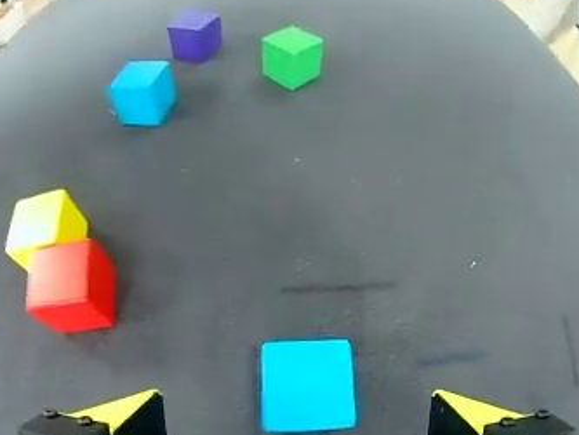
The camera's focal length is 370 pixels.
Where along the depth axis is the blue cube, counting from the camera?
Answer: About 116 mm.
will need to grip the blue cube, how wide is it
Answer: Around 31 mm across.
